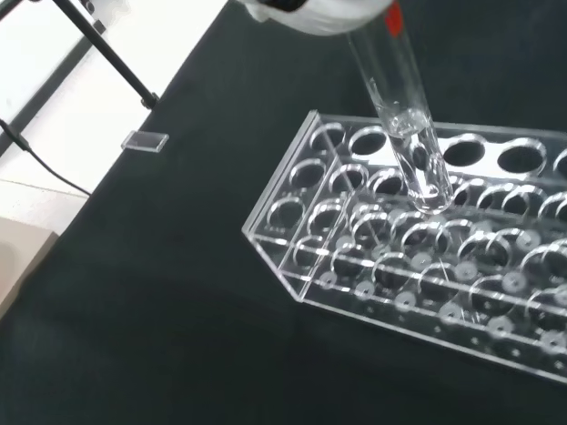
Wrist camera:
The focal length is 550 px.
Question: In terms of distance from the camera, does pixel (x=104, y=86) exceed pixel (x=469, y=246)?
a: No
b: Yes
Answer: b

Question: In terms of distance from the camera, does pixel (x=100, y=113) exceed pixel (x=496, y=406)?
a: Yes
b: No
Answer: a

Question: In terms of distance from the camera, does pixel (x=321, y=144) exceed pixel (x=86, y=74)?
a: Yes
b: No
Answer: b

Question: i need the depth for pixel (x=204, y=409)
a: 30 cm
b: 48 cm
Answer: a

